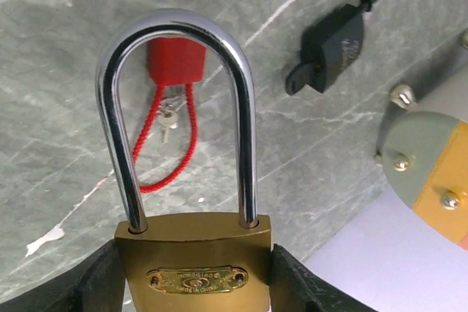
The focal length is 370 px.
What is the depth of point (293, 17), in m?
0.279
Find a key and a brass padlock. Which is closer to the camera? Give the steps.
Key: at (167, 118), depth ≈ 27.0 cm
Brass padlock: at (194, 255), depth ≈ 13.1 cm
Comparison: 13.1 < 27.0
Answer: brass padlock
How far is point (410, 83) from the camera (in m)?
0.482
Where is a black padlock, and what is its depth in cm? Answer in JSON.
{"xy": [332, 40], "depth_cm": 28.6}
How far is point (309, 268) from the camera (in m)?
0.844
